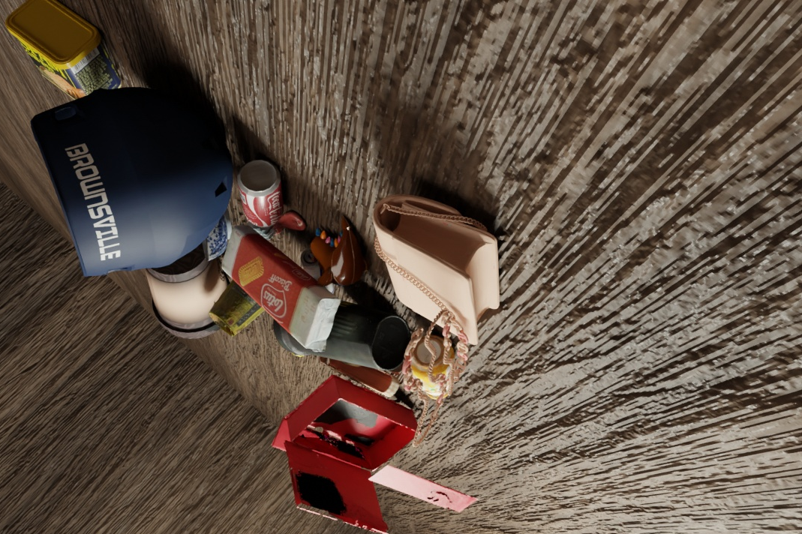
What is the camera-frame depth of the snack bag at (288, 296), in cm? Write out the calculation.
Opposite edges: (227, 245), (331, 331)
Physical size across the view: about 18.2 cm
Apparent size = sqrt((331 - 227)^2 + (331 - 245)^2) = 135 px
Focal length: about 690 px
Depth = focal length * physical size / apparent size = 690 * 18.2 / 135 = 93.0 cm
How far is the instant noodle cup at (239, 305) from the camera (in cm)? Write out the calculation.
Opposite edges: (228, 284), (260, 315)
Physical size across the view: about 8.6 cm
Apparent size = sqrt((260 - 228)^2 + (315 - 284)^2) = 45 px
Depth = focal length * physical size / apparent size = 690 * 8.6 / 45 = 131.9 cm
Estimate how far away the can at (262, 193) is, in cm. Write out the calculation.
Opposite edges: (257, 159), (261, 228)
Physical size across the view: about 8.8 cm
Apparent size = sqrt((261 - 257)^2 + (228 - 159)^2) = 69 px
Depth = focal length * physical size / apparent size = 690 * 8.8 / 69 = 88.0 cm
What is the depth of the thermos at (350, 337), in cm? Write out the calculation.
Opposite edges: (272, 322), (406, 347)
Physical size across the view: about 18.4 cm
Apparent size = sqrt((406 - 272)^2 + (347 - 322)^2) = 136 px
Depth = focal length * physical size / apparent size = 690 * 18.4 / 136 = 93.4 cm
